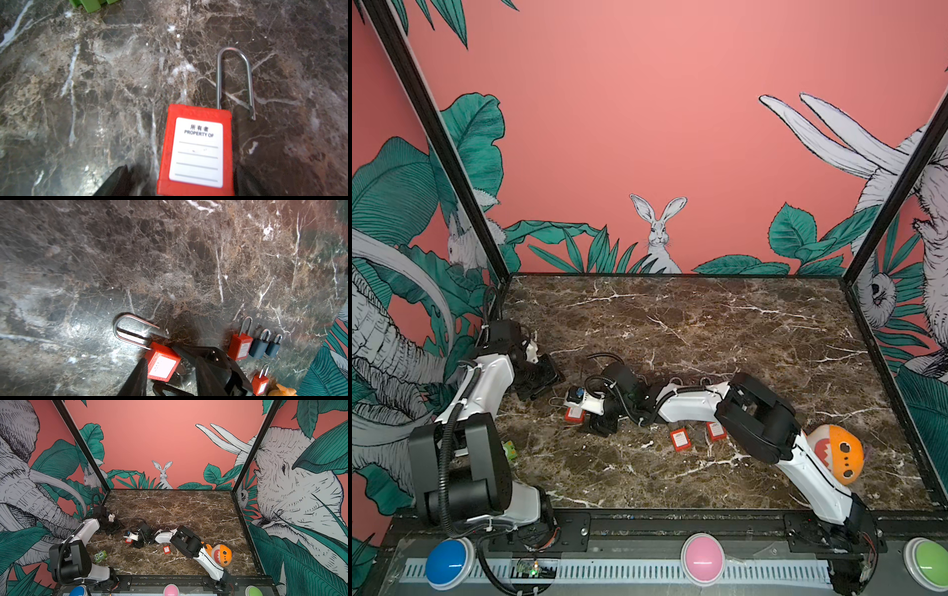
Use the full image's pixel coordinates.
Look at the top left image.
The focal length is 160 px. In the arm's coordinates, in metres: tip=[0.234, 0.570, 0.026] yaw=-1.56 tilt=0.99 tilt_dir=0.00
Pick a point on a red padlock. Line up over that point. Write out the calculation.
Red padlock: at (196, 152)
Where the gripper would land: (178, 174)
Offset right in the picture ≈ 0.010 m
Offset up in the picture ≈ 0.009 m
Picture right, in the arm's axes = (cos(yaw), sin(yaw)) = (cos(-1.56), sin(-1.56)) = (0.011, -1.000)
Picture up, in the arm's axes = (-sin(yaw), cos(yaw)) = (1.000, 0.011)
Move = offset right × picture right + offset up × picture up = 0.010 × (0.011, -1.000) + 0.009 × (1.000, 0.011) = (0.009, -0.010) m
Target = tip + move = (0.234, 0.570) + (0.009, -0.010) = (0.243, 0.560) m
Distance to move = √(0.009² + (-0.010)²) = 0.013 m
Lined up before the move (within 0.02 m)? 0.013 < 0.02, so yes
